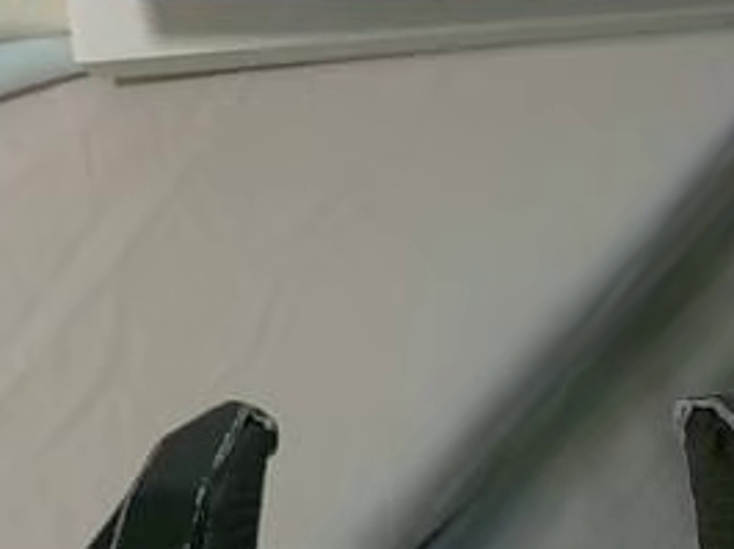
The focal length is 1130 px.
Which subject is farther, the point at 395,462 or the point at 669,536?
the point at 669,536

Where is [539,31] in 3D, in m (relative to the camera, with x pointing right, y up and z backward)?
(0.048, 0.067, -0.316)

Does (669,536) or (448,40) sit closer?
(448,40)

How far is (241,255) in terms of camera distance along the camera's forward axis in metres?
0.316

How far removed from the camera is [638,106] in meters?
0.322

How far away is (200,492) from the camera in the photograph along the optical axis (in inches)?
3.51

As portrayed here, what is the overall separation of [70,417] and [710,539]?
0.768 feet

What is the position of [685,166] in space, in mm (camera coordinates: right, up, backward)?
(92, 31, -322)

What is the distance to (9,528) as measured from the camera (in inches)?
12.01

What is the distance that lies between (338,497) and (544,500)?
1.362 feet

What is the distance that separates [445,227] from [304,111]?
0.170 ft

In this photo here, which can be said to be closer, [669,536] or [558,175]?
[558,175]

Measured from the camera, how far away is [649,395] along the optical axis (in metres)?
0.707

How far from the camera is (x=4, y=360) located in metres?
0.312

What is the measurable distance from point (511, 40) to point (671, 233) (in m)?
0.073

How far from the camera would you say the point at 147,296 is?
1.032ft

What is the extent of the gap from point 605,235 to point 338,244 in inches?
3.00

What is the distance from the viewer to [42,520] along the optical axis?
30.5 cm

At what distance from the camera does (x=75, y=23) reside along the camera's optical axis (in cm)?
30.5

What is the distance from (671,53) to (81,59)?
0.543ft

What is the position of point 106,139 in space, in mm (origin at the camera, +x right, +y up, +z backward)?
(-73, 38, -321)
